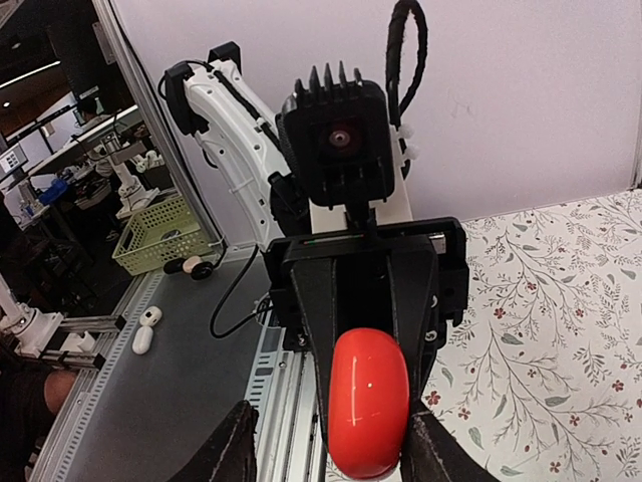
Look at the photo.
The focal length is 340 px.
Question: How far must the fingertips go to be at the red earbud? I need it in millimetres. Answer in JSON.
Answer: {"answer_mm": 15}

